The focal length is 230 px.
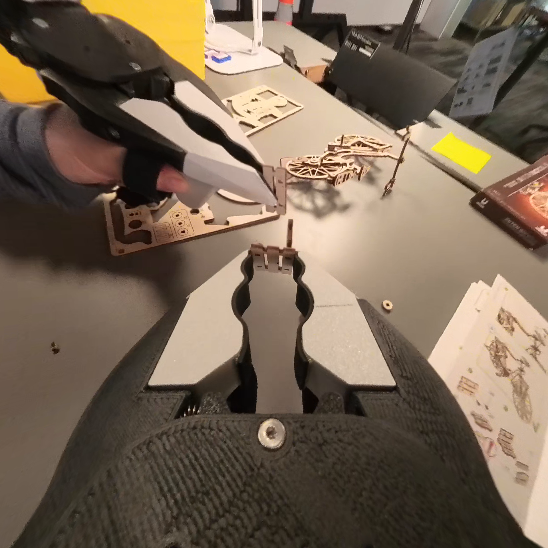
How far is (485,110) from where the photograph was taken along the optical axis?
1.585 m

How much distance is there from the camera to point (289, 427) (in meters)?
0.051

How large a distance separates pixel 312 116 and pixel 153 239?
1.091 ft

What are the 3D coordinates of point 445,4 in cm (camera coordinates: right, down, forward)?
(250.9, -394.4, 336.0)

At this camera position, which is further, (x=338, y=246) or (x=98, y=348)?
(x=338, y=246)

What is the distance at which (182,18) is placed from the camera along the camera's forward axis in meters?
0.312

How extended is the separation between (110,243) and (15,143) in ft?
0.272

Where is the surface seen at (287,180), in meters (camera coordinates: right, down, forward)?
(0.017, -0.114, 0.279)

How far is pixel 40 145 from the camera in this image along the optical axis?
0.148m

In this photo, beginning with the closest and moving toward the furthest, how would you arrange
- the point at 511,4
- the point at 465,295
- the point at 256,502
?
the point at 256,502, the point at 465,295, the point at 511,4

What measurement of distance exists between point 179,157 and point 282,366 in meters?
0.155

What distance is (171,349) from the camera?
0.074 meters

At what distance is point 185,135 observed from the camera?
13.7cm

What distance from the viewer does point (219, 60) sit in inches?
16.74

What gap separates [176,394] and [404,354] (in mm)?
68

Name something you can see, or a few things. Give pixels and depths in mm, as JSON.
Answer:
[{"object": "punched parts sheet", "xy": [177, 228], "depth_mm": 223}]

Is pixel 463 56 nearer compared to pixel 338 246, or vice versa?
pixel 338 246

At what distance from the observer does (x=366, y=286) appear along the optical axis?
220 millimetres
